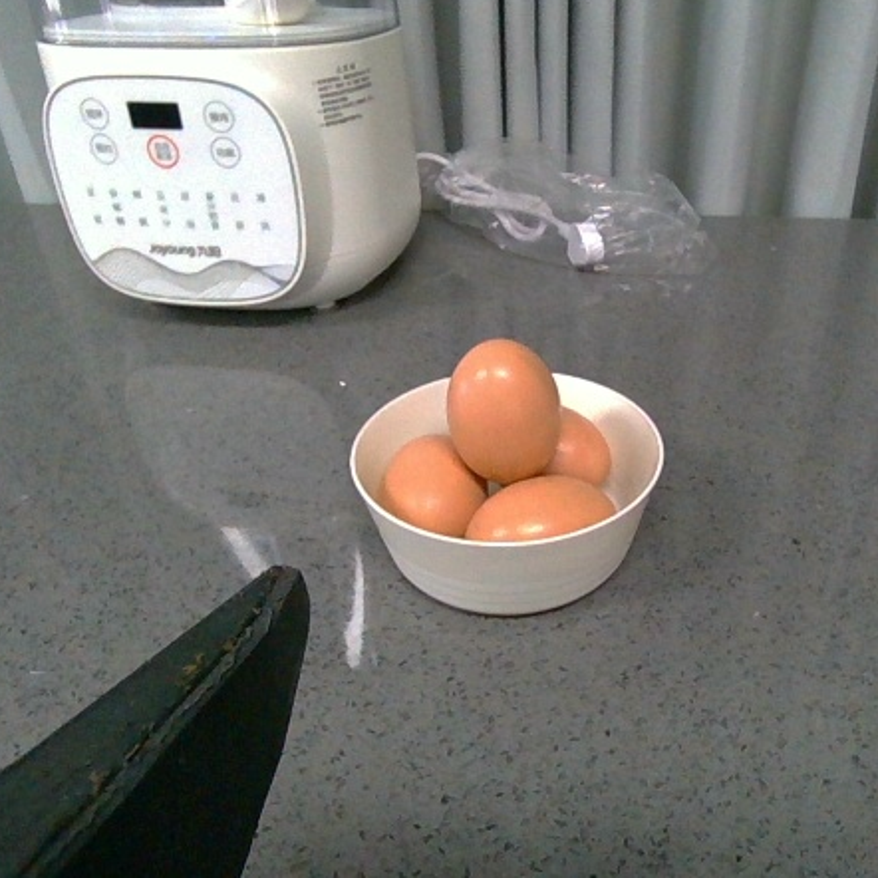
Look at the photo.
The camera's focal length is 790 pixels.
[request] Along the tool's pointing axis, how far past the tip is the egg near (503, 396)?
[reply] 17.5 centimetres.
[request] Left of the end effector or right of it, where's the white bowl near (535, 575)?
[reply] Left.
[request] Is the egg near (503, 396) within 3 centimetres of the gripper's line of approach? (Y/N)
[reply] N.
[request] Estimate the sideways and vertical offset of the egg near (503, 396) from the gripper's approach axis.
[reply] Left by 2.5 centimetres, down by 6.9 centimetres.
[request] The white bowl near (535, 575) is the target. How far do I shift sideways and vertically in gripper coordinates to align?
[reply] Left by 1.3 centimetres, down by 11.6 centimetres.
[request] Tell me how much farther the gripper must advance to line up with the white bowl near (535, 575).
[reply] 13.2 centimetres.
